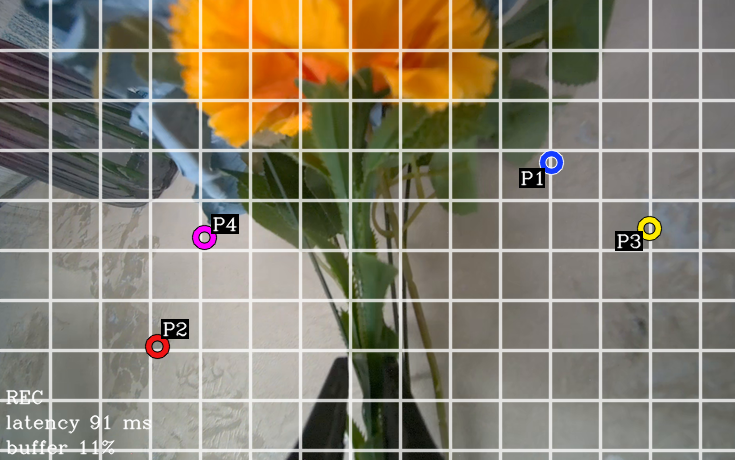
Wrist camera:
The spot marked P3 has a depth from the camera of eleven centimetres.
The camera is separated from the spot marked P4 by twenty-three centimetres.
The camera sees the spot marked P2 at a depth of twenty-three centimetres.
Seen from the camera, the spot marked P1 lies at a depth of thirteen centimetres.
